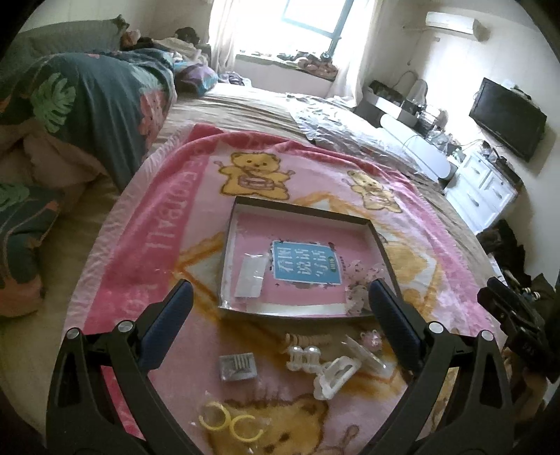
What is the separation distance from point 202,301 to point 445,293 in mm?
550

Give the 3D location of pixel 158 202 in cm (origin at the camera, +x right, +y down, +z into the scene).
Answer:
(-24.1, -4.0, 37.9)

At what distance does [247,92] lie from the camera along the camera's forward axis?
4.105 ft

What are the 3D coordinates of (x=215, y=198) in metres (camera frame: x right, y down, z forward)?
(-0.133, -0.050, 0.431)

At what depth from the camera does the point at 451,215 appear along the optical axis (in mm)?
759

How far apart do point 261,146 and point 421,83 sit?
8.697ft

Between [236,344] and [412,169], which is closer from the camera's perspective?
[236,344]

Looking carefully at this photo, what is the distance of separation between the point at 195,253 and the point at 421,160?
2036 mm

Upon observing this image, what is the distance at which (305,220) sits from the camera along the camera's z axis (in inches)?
17.48

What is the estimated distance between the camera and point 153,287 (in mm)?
268

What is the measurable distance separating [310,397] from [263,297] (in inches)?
6.38

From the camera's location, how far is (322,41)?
227.0cm

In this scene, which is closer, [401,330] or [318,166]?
[401,330]

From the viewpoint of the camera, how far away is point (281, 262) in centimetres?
35.8

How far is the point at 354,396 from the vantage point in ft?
0.69

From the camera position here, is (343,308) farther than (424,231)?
No

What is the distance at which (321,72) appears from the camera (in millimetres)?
2256

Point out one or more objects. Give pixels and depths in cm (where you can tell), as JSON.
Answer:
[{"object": "pink bear-print blanket", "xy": [147, 252], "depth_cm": 30.3}, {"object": "small pink charm", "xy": [372, 339], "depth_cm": 26.1}, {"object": "pearl-tipped white clip", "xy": [308, 356], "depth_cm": 22.8}, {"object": "clear plastic packet", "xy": [252, 275]}, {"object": "shallow dark-rimmed box", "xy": [305, 209], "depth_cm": 43.3}]
